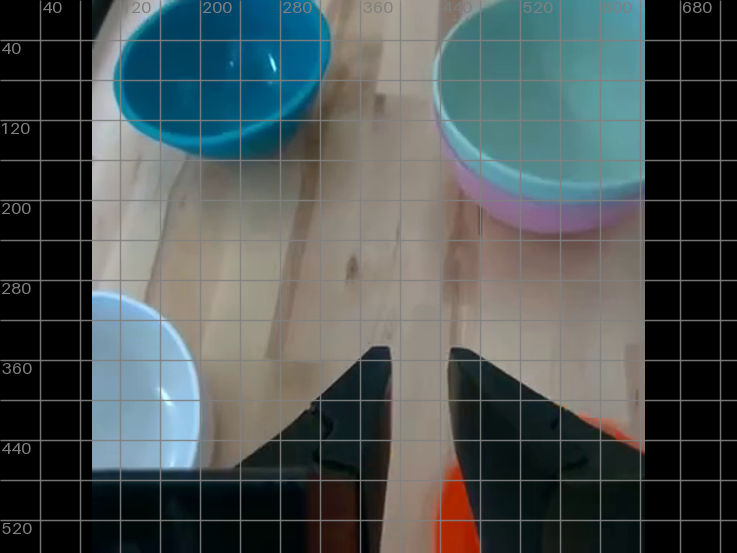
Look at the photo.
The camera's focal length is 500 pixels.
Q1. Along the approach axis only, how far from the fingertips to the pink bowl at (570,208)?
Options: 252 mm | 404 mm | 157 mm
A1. 157 mm

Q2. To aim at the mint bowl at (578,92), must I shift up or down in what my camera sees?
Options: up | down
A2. up

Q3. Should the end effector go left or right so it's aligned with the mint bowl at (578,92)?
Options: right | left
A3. right

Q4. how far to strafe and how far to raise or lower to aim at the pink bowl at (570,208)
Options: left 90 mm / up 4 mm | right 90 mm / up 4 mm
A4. right 90 mm / up 4 mm

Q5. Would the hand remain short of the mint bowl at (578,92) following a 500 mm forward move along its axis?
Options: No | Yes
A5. No

